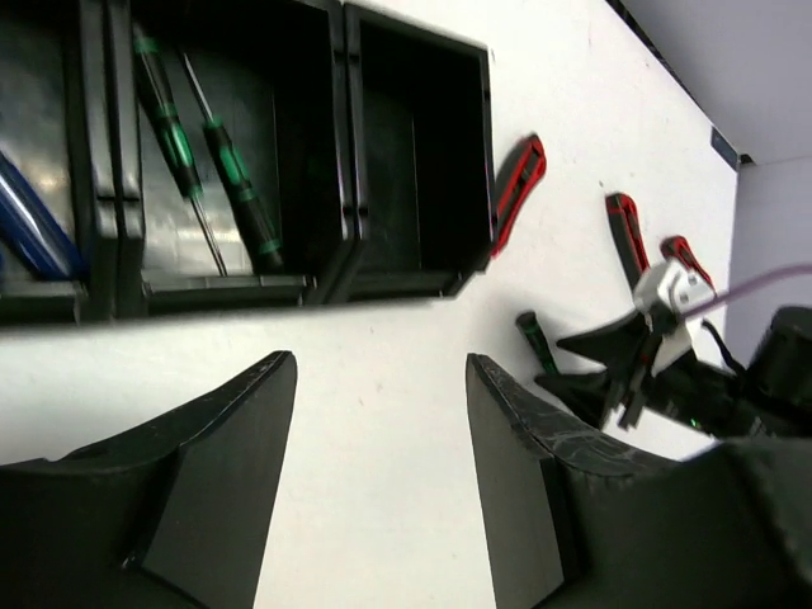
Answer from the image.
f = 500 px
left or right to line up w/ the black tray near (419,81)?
Right
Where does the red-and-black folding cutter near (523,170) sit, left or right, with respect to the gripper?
Right
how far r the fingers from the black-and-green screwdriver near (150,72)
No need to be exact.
240 millimeters
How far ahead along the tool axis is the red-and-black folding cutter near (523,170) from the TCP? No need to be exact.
316 millimeters
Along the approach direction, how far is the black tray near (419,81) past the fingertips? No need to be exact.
282 millimeters
